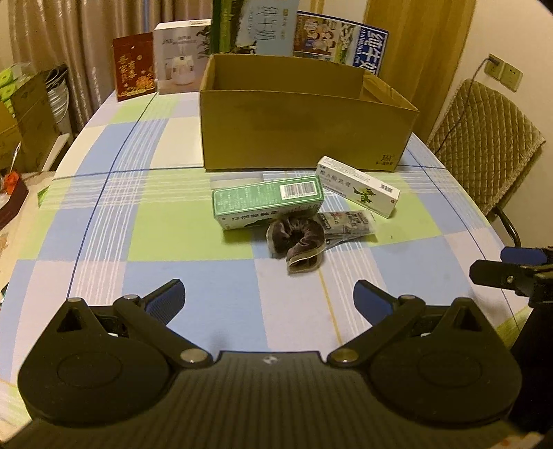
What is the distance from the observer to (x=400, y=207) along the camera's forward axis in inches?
14.40

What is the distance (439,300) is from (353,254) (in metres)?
0.130

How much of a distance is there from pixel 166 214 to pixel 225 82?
307mm

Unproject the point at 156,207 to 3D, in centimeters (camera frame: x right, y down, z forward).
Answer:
(-14.9, -1.5, 31.6)

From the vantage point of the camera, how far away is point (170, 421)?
3.7 centimetres

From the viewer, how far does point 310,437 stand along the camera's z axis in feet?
0.115

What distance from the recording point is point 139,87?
526 millimetres

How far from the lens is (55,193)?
310mm

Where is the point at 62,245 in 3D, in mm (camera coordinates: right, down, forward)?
(-269, 34, 253)

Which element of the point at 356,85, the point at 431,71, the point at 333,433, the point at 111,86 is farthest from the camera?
the point at 111,86

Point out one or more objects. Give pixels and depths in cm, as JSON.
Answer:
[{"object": "open cardboard box", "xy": [304, 131], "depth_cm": 34.2}, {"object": "flat printed sachet", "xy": [348, 222], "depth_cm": 29.9}, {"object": "quilted chair", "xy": [484, 145], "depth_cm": 64.3}, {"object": "green carton", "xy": [267, 200], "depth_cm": 25.6}, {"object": "dark velvet scrunchie", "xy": [297, 241], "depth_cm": 27.7}, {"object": "white carton", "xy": [357, 187], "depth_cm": 34.3}]

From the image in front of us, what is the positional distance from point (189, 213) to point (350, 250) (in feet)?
0.672

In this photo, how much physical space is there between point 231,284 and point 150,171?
227 millimetres

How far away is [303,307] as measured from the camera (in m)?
0.246

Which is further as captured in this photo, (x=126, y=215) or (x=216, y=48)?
(x=216, y=48)

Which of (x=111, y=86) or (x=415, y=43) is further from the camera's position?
(x=111, y=86)

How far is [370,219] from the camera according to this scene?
1.016 feet

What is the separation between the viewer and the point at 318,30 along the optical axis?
1.737ft
